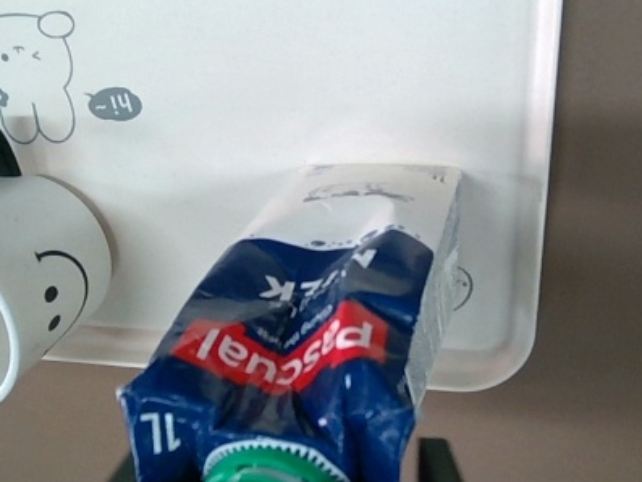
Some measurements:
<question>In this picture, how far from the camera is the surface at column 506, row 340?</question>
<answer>29.8 cm</answer>
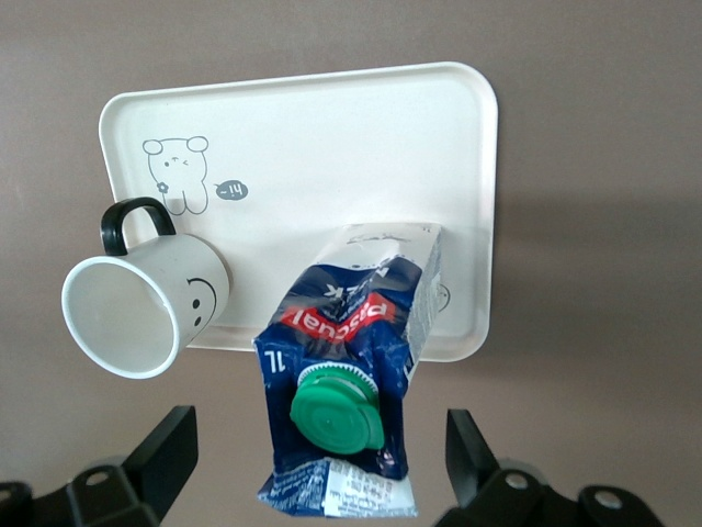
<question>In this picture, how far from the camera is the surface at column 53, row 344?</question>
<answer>44.5 cm</answer>
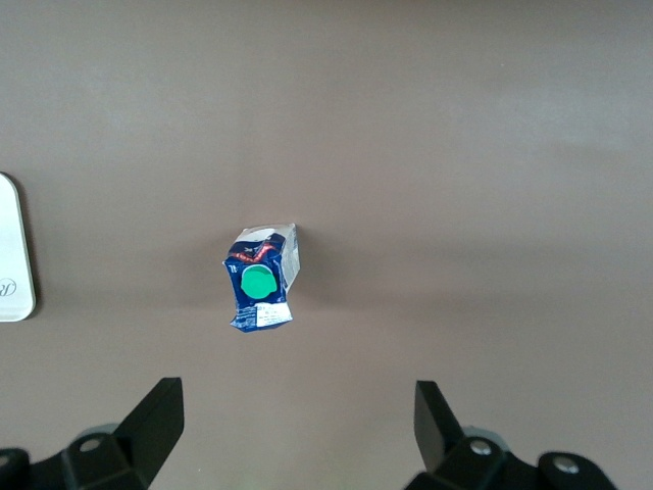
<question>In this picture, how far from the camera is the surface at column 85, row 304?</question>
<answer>58.5 cm</answer>
